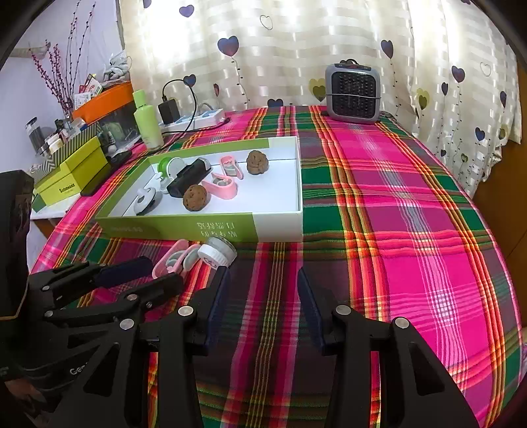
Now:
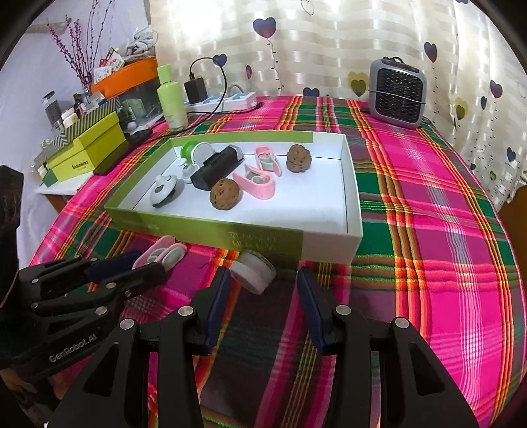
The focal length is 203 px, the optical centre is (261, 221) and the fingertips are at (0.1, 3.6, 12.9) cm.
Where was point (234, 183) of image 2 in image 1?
[202, 188]
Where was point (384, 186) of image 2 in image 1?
[336, 175]
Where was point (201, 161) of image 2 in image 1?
[175, 174]
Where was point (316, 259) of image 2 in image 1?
[271, 239]
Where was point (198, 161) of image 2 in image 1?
[172, 174]
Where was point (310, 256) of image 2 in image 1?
[264, 237]
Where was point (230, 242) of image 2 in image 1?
[199, 233]
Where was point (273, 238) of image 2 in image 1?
[231, 224]
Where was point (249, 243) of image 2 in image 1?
[214, 231]
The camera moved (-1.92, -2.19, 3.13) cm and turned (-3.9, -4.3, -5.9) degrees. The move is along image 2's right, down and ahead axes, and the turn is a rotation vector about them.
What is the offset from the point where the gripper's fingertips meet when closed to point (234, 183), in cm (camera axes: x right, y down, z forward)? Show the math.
In image 1: (202, 188)
Lens distortion: too large to triangulate
Estimated depth ≈ 18.1 cm
Right of the camera = (x - centre x) × depth / focal length = (234 - 261) × 18.1 / 203 = -2.4 cm
Down from the camera = (y - centre y) × depth / focal length = (183 - 221) × 18.1 / 203 = -3.4 cm
From the fingertips = (right, down, depth) - fingertips = (-2.4, -3.4, 18.1) - (0.1, 3.6, 12.9) = (-2.5, -7.0, 5.2) cm
If I closed now, would that point be between the fingertips? no
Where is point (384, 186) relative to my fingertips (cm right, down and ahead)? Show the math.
In image 1: (336, 175)
Lens distortion: too large to triangulate
Estimated depth ≈ 18.8 cm
Right of the camera ≈ 13.2 cm
Down from the camera ≈ -3.8 cm
From the fingertips = (right, down, depth) - fingertips = (13.2, -3.8, 18.8) - (0.1, 3.6, 12.9) = (13.1, -7.4, 5.9) cm
If I closed now, would that point be between the fingertips? no
